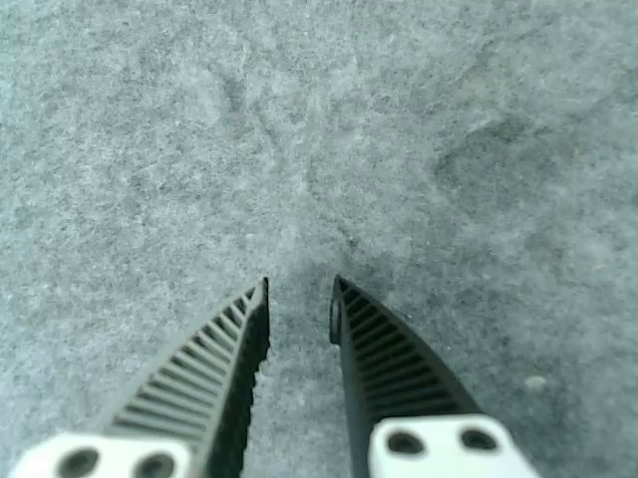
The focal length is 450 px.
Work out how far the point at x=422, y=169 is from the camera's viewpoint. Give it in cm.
That's 14.9 cm.

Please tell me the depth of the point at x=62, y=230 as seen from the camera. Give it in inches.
The point at x=62, y=230 sits about 6.0 in away.

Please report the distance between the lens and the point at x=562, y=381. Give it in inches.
Its depth is about 5.2 in.

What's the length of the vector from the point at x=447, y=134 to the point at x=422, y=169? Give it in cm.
It's about 1.5 cm.

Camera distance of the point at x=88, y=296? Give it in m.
Close to 0.148 m.

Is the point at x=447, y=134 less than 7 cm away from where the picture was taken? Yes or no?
no

